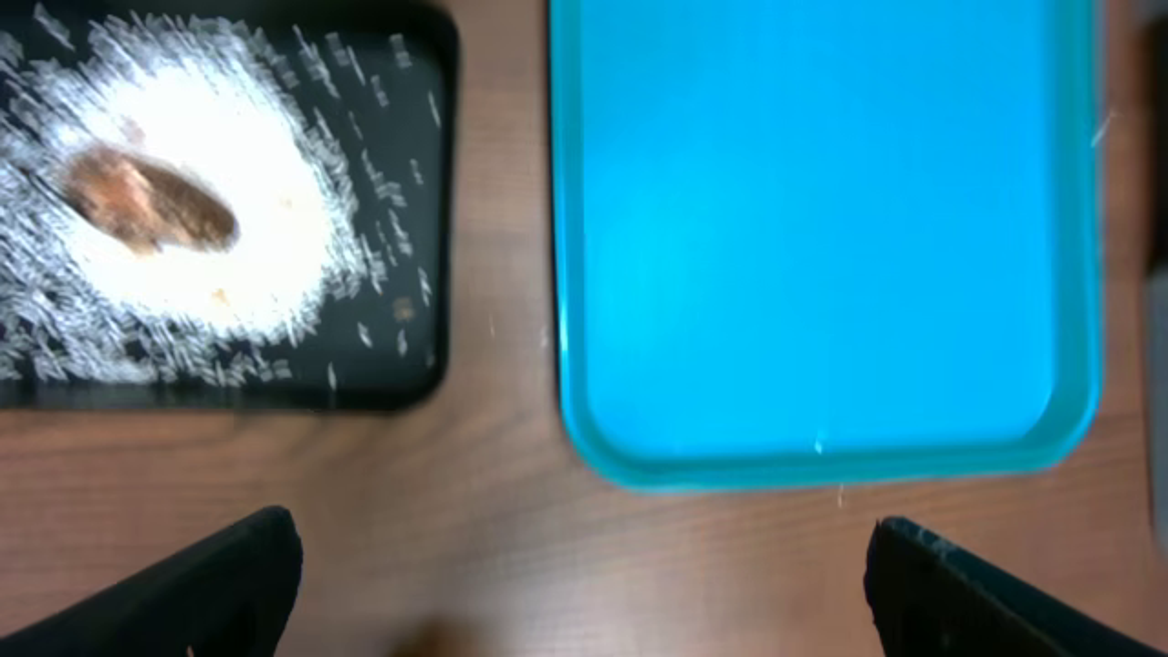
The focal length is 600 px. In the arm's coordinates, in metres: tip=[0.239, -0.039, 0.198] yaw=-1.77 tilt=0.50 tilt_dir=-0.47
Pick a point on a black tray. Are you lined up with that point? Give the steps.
Black tray: pixel (367, 365)
Spot straight below the gripper: (523, 407)
Error right in the image ≈ -0.076 m
Error up in the image ≈ 0.020 m
Image right, in the arm's axes = (cos(yaw), sin(yaw)) = (cos(-1.77), sin(-1.77)) = (-0.198, -0.980)
Image up, in the arm's axes = (-sin(yaw), cos(yaw)) = (0.980, -0.198)
Move = error right × image right + error up × image up = -0.076 × (-0.198, -0.980) + 0.020 × (0.980, -0.198) = (0.035, 0.071) m
Goal = tip + move = (0.239, -0.039) + (0.035, 0.071) = (0.274, 0.032) m
Length of the move = √(0.035² + 0.071²) = 0.079 m
Lined up (within 0.02 m)? 0.079 ≥ 0.02, so no
